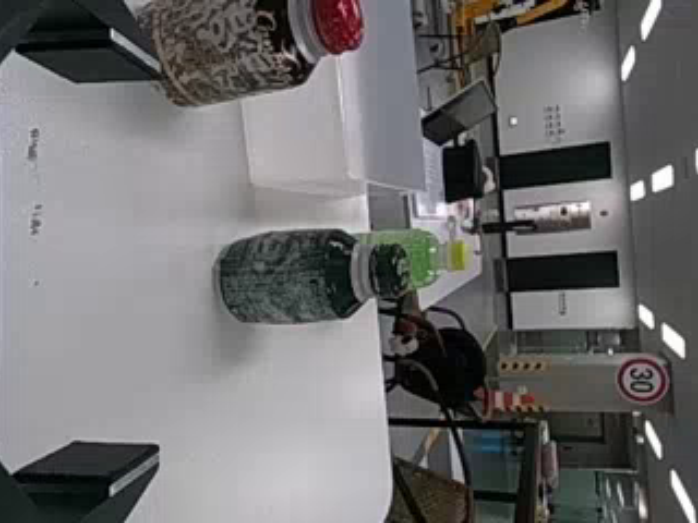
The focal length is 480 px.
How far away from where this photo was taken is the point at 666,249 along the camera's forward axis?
613.3cm

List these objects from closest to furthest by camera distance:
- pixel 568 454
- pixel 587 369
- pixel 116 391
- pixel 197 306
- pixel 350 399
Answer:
pixel 116 391
pixel 197 306
pixel 350 399
pixel 587 369
pixel 568 454

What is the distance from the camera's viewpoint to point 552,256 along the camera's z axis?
8.55 m

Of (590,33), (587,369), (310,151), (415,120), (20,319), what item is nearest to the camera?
(20,319)

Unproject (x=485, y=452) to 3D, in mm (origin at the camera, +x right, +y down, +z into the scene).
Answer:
(1588, 2221, 5375)

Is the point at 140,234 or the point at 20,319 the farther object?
the point at 140,234

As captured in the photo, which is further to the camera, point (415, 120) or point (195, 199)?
point (415, 120)

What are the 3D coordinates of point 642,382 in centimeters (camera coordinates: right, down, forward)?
(277.0, 114.7, 421.5)

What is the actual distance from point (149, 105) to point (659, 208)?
7573 mm

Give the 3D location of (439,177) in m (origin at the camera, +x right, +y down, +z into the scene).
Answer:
(0.302, -0.279, 1.549)

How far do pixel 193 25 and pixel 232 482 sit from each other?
0.30 m

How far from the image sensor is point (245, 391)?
14.63 inches

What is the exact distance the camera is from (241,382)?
36.9cm

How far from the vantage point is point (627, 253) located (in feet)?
26.42

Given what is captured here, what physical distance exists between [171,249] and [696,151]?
6.09 metres

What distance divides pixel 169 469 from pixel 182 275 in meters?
0.12

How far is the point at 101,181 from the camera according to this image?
269 mm

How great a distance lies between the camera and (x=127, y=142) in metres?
0.29

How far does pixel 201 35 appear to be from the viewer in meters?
0.28

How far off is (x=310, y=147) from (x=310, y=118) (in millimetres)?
22

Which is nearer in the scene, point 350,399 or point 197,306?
point 197,306

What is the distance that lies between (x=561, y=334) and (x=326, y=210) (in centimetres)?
917.4

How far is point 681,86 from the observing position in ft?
16.94
